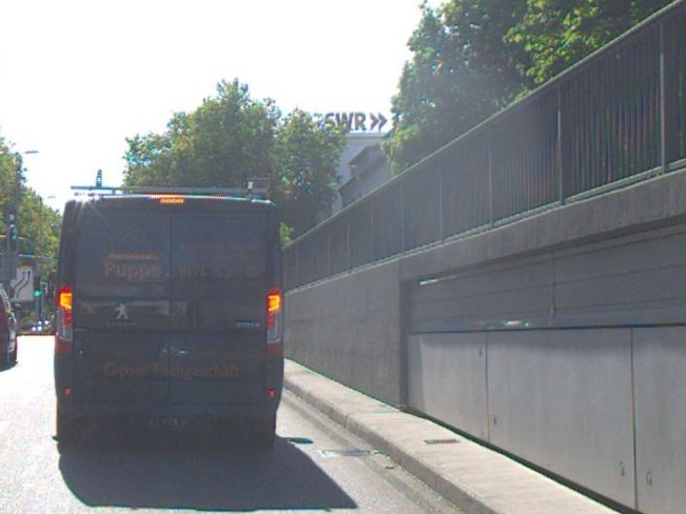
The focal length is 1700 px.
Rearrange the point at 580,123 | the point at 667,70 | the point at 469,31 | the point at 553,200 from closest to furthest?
the point at 667,70 < the point at 580,123 < the point at 553,200 < the point at 469,31

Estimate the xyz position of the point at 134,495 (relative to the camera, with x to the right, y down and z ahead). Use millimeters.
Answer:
(-1475, 1604, 11929)

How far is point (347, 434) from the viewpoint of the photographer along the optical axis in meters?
17.0

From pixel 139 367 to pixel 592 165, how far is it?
4446 millimetres

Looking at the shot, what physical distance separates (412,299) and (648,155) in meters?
7.28

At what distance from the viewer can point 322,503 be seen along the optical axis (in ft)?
38.4

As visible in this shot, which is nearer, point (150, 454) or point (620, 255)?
point (620, 255)

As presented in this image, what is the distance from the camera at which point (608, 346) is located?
1054 cm

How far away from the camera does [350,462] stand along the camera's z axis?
558 inches

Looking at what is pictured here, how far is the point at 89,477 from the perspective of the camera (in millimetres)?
12987

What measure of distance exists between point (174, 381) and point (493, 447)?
2.72m

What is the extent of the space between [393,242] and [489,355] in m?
6.90

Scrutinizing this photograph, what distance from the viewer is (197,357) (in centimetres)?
1444

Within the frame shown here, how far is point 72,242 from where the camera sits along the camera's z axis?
47.0 ft

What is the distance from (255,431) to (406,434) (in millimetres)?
1342

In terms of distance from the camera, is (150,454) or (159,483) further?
(150,454)

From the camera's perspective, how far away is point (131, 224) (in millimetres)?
14337

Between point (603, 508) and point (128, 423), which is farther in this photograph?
point (128, 423)

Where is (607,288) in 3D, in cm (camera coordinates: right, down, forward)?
(162, 18, 1070)

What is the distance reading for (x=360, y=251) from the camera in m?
23.7

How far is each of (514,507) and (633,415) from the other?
3.37 ft

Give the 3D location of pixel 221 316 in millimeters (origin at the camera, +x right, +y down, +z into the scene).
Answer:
(-1035, 483, 14420)

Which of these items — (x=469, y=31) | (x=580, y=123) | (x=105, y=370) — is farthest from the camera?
(x=469, y=31)
